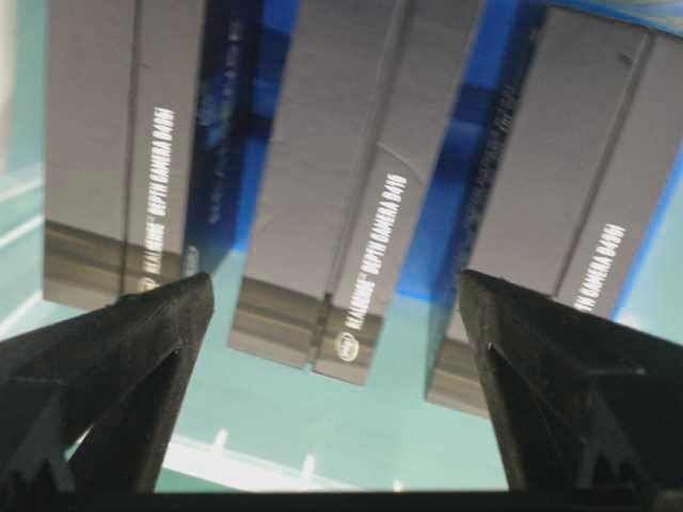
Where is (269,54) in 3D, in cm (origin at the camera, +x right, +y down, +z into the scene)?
(-3.0, -9.4, 31.0)

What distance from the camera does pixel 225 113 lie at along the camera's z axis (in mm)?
275

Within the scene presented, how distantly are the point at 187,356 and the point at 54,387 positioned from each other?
0.06 meters

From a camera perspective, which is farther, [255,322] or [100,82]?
[255,322]

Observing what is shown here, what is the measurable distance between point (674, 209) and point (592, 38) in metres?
0.14

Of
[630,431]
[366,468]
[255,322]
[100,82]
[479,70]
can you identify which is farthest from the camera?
[366,468]

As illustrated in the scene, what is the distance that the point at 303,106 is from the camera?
0.739ft

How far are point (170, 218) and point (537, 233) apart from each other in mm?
127

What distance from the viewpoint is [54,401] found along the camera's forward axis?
0.09 meters

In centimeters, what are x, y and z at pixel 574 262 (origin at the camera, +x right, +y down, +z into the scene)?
(7.9, -0.1, 23.1)

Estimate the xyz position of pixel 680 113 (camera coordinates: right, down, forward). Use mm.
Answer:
(104, -46, 210)

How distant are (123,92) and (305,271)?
87 mm

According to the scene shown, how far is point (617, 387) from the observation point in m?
0.09

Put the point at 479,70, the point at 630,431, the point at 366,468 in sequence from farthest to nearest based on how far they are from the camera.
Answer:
the point at 366,468 > the point at 479,70 > the point at 630,431

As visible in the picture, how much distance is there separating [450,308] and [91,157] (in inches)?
5.45

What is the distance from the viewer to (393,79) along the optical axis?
218 mm

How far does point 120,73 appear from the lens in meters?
0.23

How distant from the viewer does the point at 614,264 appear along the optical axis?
22.9 cm

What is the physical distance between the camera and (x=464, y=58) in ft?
0.70

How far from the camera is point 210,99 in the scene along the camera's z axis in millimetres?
250

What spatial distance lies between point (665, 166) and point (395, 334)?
0.17 meters

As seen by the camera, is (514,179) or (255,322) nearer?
(514,179)

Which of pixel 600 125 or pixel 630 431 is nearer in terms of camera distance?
pixel 630 431
